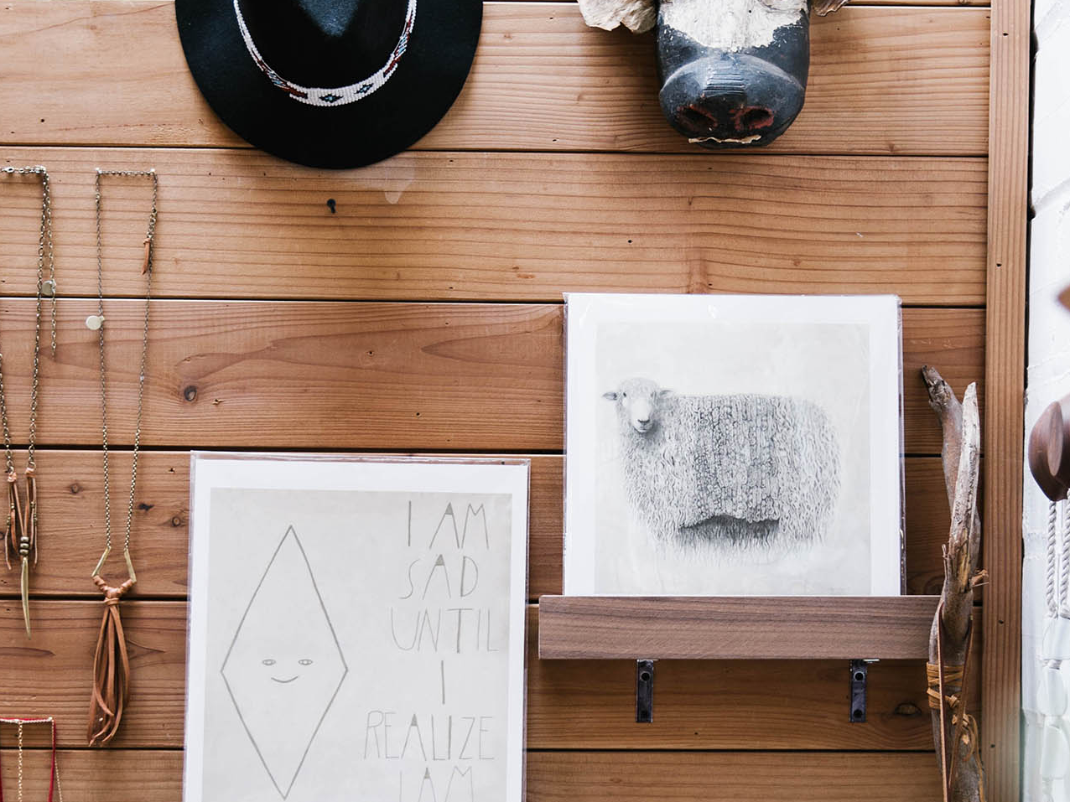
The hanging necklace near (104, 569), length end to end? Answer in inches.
21.1
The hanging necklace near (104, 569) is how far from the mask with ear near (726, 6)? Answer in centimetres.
77.0
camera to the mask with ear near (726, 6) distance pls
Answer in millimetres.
1760
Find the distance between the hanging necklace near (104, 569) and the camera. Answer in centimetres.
190.2
